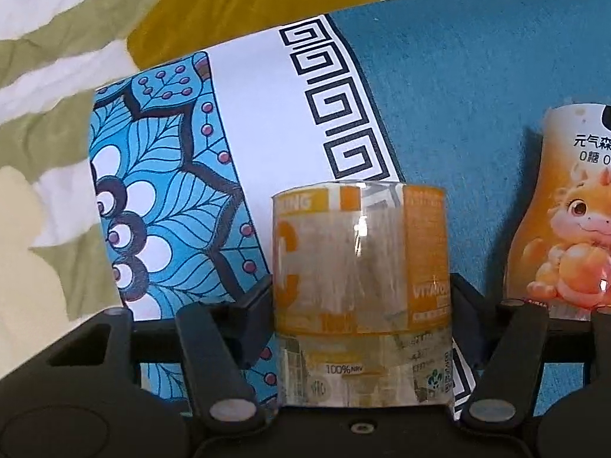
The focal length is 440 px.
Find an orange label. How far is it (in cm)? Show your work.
Pixel: (425, 226)
Edges: (423, 187), (430, 328)
Apparent size = √((430 - 423)² + (328 - 187)²) = 141 px
Actual size ≈ 4.0 cm
Distance = focal length × actual size / apparent size = 440 × 4.0 / 141 = 12.5 cm
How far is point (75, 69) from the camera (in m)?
0.366
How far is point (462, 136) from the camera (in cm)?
19.0
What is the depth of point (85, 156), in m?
0.338
